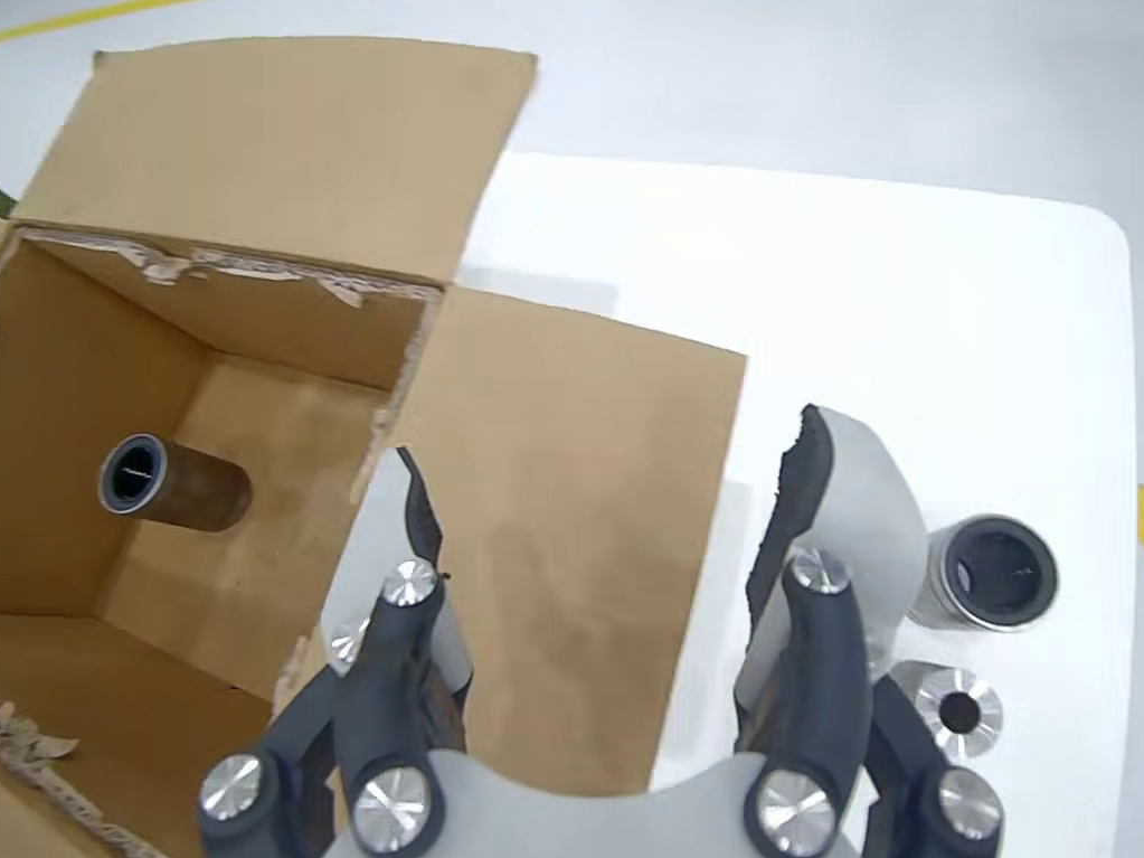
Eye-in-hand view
Quick check: width of the brown cylinder at (185, 483)?
4.9 cm
Figure out whether the brown cylinder at (185, 483) or the metal sleeve at (988, 575) is nearer the camera.
The metal sleeve
Given the table at (927, 323) and the box at (257, 153), return the one farther from the camera.
The table
